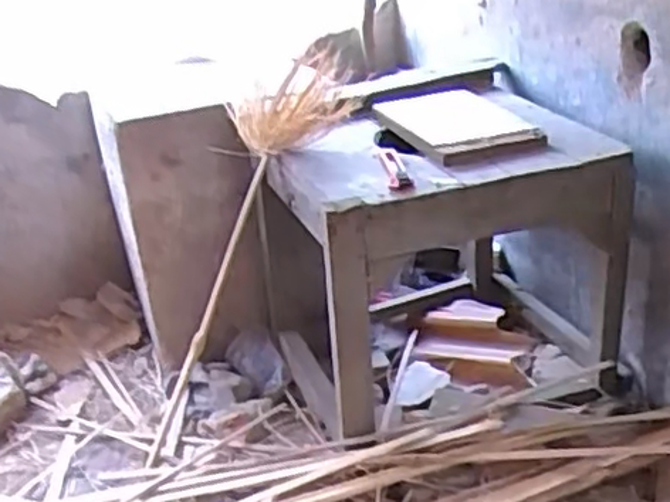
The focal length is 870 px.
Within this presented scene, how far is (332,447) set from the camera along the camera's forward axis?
4.174 feet

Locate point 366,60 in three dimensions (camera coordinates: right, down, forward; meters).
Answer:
(0.076, -0.453, 2.056)

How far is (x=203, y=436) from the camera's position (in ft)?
4.676

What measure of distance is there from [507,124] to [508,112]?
0.031m

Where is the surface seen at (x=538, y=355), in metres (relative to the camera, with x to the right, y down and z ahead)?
(0.369, 0.189, 1.558)

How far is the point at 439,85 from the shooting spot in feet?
5.020

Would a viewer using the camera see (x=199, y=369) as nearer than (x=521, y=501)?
No

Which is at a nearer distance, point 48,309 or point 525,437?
point 525,437

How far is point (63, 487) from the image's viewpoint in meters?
1.358

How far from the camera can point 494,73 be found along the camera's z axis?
5.360ft

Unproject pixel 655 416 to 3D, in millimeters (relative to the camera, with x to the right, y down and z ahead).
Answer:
(462, 239, 1235)

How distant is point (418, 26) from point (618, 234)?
984 millimetres

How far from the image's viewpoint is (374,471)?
3.959ft

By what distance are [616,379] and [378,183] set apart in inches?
20.42

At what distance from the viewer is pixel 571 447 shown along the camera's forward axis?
3.861 feet

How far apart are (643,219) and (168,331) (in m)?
0.859

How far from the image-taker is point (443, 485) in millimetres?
1189

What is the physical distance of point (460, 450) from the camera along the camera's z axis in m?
1.201

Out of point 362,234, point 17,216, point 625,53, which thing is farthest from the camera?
point 17,216

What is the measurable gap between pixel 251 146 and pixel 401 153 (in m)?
0.281

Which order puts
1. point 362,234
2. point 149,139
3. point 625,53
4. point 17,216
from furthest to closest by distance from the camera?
point 17,216, point 149,139, point 625,53, point 362,234

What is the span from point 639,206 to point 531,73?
41.0 centimetres

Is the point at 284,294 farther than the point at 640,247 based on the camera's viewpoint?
Yes
